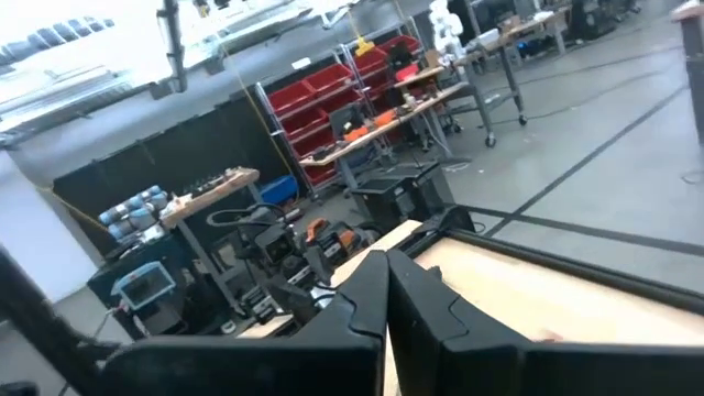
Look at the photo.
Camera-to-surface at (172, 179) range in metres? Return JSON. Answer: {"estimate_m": 4.27}
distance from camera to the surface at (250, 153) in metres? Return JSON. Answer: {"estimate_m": 4.50}
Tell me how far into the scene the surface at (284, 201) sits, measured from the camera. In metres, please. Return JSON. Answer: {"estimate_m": 4.38}
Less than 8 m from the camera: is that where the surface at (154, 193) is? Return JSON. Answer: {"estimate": true}
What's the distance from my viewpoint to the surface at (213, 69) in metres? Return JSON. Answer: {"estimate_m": 4.72}
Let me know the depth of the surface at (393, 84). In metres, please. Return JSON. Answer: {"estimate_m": 4.50}
